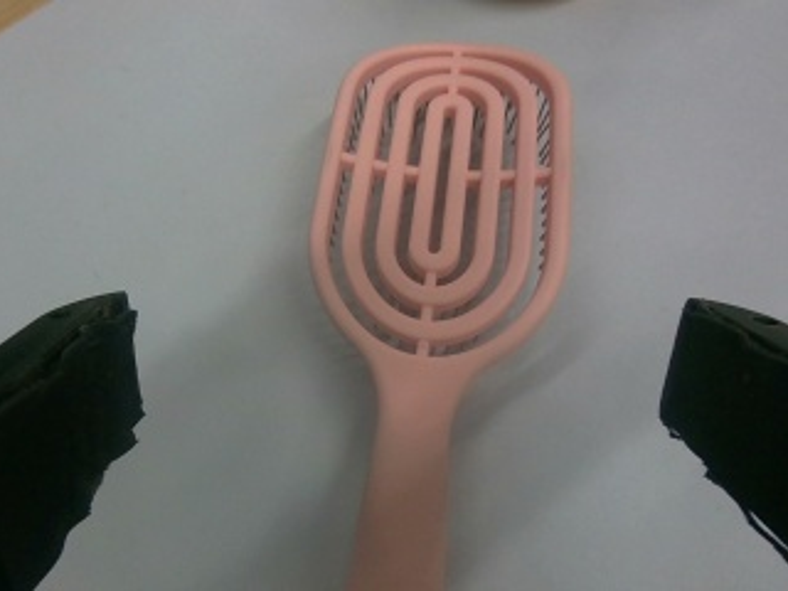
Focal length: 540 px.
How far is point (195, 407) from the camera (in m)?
0.179
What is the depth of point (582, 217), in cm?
18.3
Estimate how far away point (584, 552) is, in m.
0.149
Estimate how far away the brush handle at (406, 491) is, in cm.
13.7
